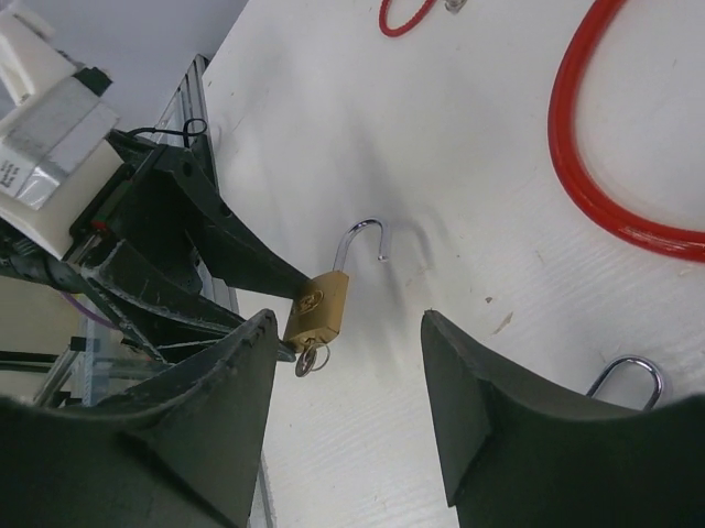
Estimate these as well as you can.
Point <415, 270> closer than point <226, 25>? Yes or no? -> Yes
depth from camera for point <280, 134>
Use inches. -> 18.0 inches
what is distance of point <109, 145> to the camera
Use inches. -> 8.2 inches
